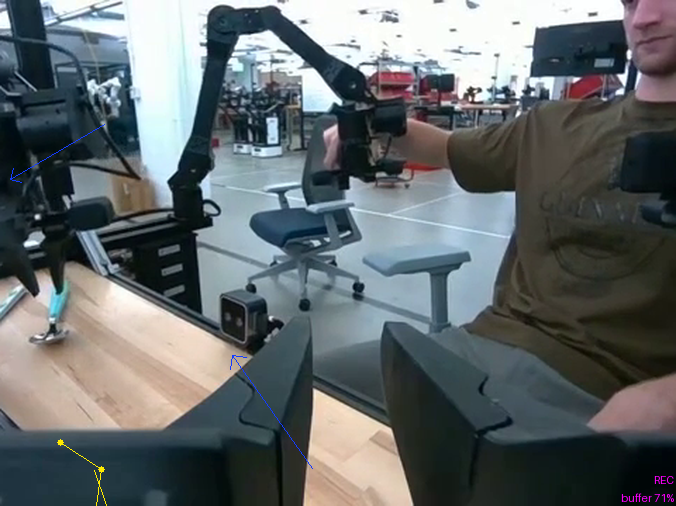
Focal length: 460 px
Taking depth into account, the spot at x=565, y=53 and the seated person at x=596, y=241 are 266 centimeters apart.
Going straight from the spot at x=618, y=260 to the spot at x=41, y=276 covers 76 centimeters.
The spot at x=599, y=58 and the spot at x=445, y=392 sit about 320 centimeters from each other.
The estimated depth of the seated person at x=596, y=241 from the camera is 56 centimeters.
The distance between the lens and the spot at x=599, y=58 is 268 centimeters.
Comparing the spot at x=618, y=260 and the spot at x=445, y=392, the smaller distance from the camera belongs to the spot at x=445, y=392.
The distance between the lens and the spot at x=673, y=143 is 35 centimeters.
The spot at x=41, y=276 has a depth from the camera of 63 centimeters.
